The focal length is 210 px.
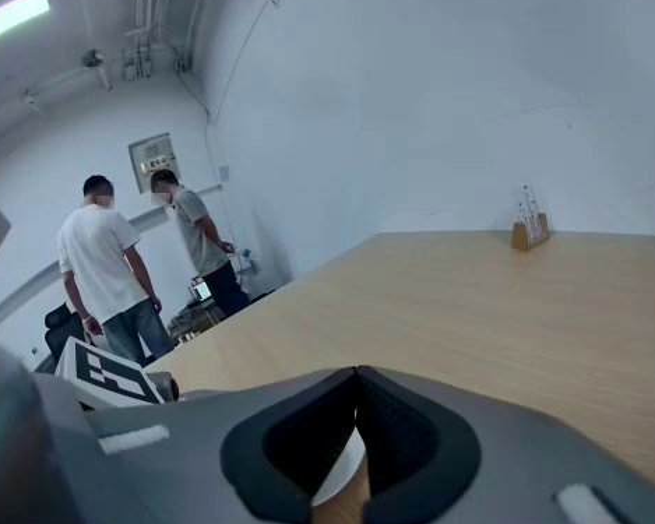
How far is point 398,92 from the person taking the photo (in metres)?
0.501

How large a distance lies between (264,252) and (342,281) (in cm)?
165.6

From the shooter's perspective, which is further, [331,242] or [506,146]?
[331,242]

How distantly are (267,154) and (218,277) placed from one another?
0.879 m

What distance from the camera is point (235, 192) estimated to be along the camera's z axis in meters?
2.000

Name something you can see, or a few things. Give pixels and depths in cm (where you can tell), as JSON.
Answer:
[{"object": "saucer", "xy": [340, 466]}, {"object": "small wooden card holder", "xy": [528, 234], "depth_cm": 31.4}]

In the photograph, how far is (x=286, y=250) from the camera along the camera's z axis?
5.269 feet

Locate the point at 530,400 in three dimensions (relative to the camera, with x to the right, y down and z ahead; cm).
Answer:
(18.1, 13.0, 11.8)

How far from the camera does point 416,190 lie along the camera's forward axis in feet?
1.994

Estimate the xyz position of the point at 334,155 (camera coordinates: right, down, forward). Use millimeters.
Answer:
(20, -435, 819)

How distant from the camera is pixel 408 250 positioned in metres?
0.550

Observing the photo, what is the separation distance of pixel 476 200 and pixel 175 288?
254.1cm

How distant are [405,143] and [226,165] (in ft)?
6.303

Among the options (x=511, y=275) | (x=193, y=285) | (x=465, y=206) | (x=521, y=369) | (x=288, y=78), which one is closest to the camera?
(x=521, y=369)

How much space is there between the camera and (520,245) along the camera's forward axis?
1.085 ft

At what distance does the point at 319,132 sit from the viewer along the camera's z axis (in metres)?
0.823

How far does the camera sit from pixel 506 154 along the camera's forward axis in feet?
1.188
